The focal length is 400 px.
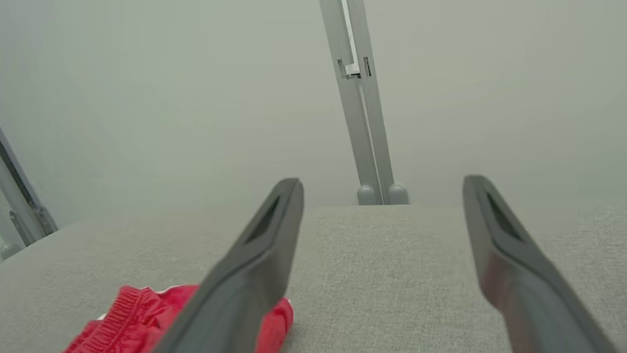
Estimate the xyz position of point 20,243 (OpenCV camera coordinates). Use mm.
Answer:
(-702, 161, 1057)

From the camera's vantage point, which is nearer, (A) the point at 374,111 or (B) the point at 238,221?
(B) the point at 238,221

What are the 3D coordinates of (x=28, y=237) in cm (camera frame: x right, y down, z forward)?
(-80.5, 17.1, 124.6)

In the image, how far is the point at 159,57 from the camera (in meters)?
0.894

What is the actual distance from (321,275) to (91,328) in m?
0.185

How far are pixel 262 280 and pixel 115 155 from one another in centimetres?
110.6

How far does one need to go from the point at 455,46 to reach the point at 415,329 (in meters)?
0.508

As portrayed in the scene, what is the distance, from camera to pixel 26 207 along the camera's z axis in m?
1.269

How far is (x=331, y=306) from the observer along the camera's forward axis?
1.141ft

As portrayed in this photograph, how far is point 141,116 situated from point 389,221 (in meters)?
0.743

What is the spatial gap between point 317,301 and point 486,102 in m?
0.489

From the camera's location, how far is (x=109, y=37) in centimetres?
91.9

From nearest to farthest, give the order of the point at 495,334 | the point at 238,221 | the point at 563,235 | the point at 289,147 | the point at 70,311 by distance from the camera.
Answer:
the point at 495,334 → the point at 563,235 → the point at 70,311 → the point at 238,221 → the point at 289,147

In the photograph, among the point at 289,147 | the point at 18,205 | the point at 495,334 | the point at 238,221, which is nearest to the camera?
the point at 495,334

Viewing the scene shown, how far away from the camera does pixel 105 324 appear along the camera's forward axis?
0.317 m

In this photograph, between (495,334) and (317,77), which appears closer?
(495,334)

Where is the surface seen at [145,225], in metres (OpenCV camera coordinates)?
(-0.237, 0.070, 0.614)

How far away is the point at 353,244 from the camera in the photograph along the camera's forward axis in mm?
428

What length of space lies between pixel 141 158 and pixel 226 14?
451 mm

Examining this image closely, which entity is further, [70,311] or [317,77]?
[317,77]

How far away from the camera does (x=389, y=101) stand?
739 mm

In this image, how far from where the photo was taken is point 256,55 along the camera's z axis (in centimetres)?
80.5

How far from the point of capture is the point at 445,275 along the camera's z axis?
1.131 ft
